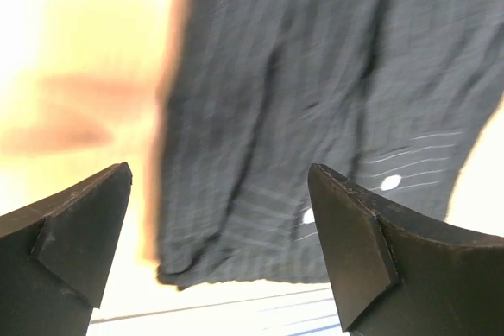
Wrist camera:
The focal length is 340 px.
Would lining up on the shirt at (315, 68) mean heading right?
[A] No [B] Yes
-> B
